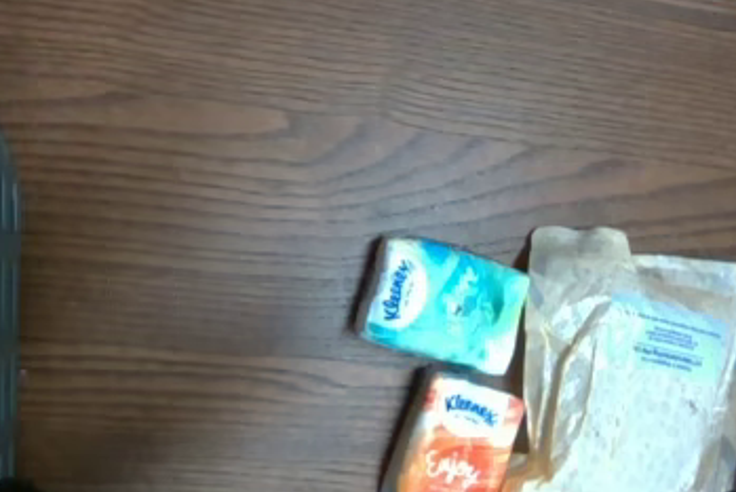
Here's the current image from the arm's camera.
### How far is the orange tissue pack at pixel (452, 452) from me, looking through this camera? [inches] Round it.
13 inches, roughly.

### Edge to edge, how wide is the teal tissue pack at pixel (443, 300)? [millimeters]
Maybe 53 millimeters.

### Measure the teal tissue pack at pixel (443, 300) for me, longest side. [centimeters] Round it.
Probably 8 centimeters.

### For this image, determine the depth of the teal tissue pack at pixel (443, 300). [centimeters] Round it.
It's 33 centimeters away.

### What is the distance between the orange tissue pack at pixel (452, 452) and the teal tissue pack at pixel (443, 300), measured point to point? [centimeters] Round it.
Close to 7 centimeters.

